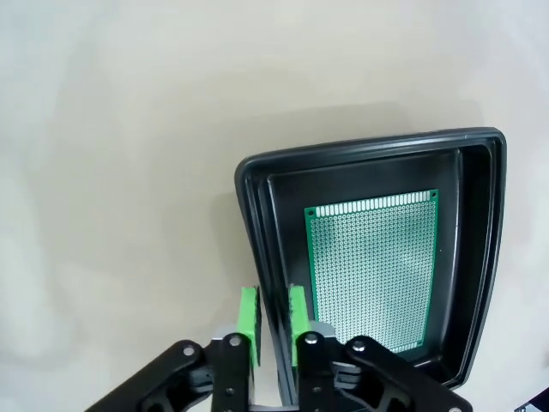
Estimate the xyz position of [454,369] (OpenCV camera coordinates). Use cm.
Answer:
(13.6, 12.2, 18.6)

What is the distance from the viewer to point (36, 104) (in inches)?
5.29

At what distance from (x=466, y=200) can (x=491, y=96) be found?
0.229ft

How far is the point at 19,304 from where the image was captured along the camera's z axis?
17.0 cm

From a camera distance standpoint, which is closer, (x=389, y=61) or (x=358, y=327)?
(x=389, y=61)

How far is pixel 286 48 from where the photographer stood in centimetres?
14.0

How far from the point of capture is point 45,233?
6.16 inches

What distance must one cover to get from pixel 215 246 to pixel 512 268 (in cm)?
22.3

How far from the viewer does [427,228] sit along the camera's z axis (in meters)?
0.17

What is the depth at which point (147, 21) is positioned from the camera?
12.9cm

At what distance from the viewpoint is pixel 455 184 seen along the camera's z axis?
16.4 cm

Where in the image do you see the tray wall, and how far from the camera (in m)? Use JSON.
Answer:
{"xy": [267, 283], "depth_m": 0.131}

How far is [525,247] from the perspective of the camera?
187mm

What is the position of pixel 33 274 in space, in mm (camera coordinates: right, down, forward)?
(-166, 45, 163)

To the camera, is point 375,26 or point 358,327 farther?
point 358,327

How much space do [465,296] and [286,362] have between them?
0.12m

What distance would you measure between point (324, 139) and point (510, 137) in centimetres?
13.3

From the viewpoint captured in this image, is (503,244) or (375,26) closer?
(375,26)
